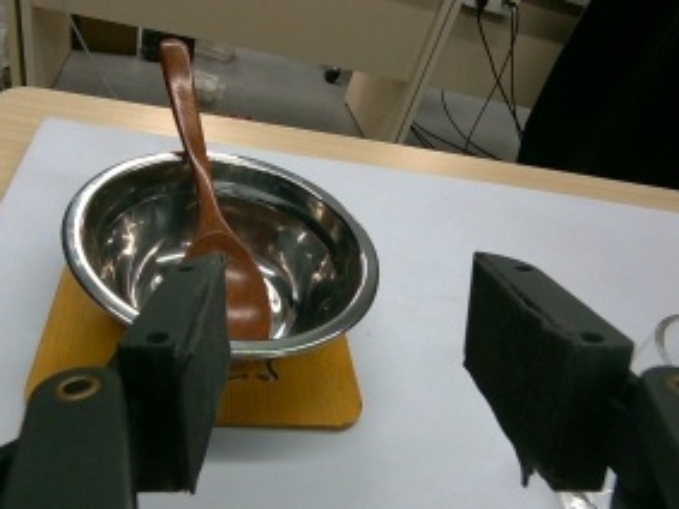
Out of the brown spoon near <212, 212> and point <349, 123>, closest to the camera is the brown spoon near <212, 212>.
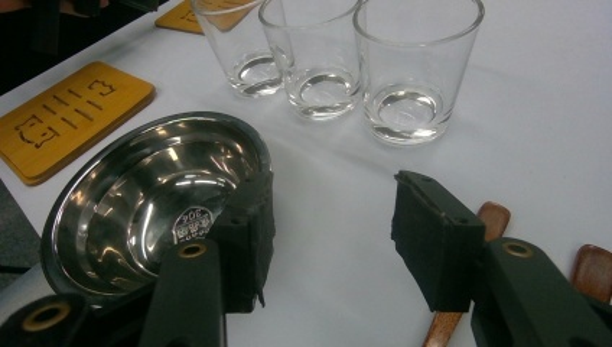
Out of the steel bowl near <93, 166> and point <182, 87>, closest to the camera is the steel bowl near <93, 166>.
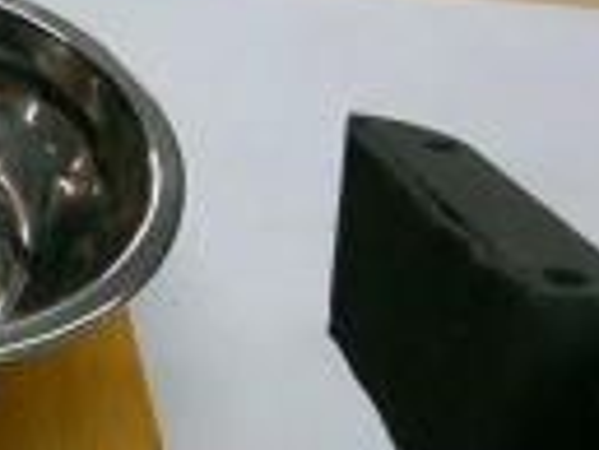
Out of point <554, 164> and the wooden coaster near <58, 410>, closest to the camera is the wooden coaster near <58, 410>.
